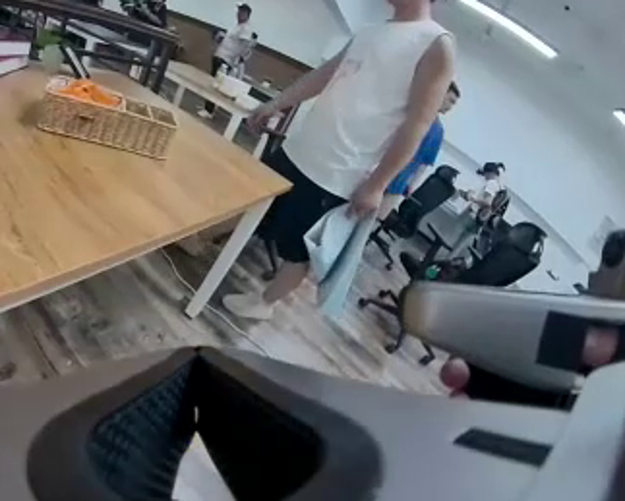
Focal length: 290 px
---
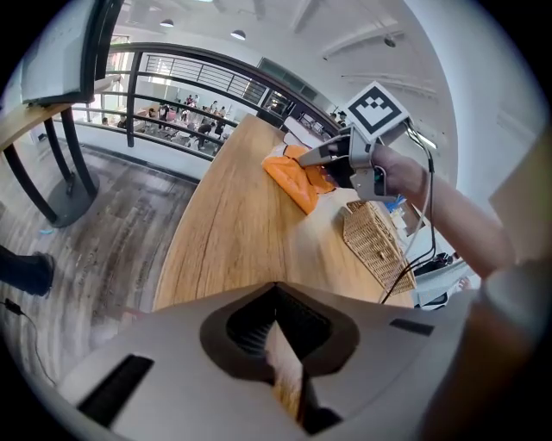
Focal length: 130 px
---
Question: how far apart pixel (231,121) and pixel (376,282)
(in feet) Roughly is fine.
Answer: around 4 ft

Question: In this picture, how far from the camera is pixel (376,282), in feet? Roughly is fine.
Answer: around 1 ft

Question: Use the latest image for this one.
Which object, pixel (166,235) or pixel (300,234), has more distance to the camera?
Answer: pixel (166,235)

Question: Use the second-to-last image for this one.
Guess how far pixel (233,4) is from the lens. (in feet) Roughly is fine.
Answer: around 13 ft

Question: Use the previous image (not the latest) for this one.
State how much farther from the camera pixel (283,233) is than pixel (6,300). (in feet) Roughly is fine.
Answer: around 3 ft

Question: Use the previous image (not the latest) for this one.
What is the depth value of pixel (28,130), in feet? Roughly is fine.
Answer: around 1 ft

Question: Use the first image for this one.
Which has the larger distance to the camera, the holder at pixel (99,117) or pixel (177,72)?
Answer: pixel (177,72)

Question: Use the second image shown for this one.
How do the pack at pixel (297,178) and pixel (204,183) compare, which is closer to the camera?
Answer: pixel (204,183)

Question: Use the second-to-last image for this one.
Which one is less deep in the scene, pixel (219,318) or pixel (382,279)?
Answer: pixel (219,318)

